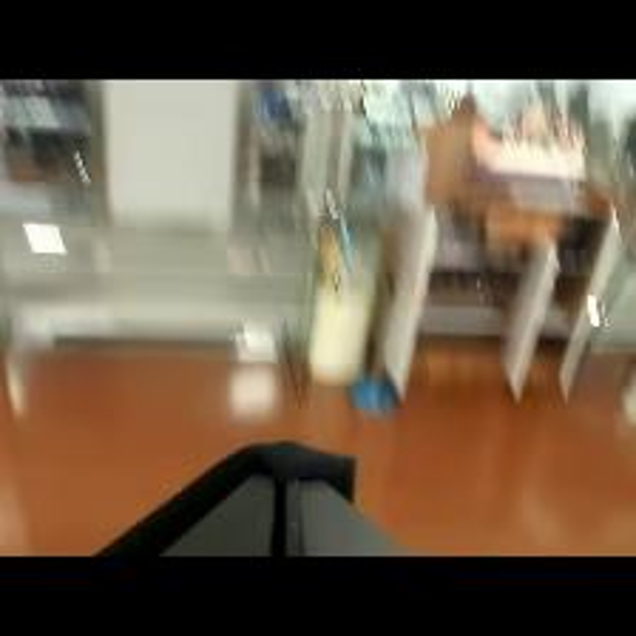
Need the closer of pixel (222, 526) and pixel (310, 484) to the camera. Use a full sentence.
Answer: In this photo, of pixel (222, 526) and pixel (310, 484), the one closer to the camera is pixel (222, 526).
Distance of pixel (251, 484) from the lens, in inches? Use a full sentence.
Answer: Relative to the camera, pixel (251, 484) sits at a depth of 6.8 inches.
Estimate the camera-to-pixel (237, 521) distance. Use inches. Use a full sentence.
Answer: From the viewpoint of this photo, pixel (237, 521) is 5.8 inches away.
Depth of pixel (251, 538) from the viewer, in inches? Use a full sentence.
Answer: Along the camera's viewing axis, pixel (251, 538) is 5.5 inches out.
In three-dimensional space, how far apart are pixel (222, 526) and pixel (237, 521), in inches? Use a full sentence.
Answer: The real-world distance between pixel (222, 526) and pixel (237, 521) is approximately 0.2 inches.
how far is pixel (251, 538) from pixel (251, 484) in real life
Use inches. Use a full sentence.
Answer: From pixel (251, 484) to pixel (251, 538) it is 1.3 inches.
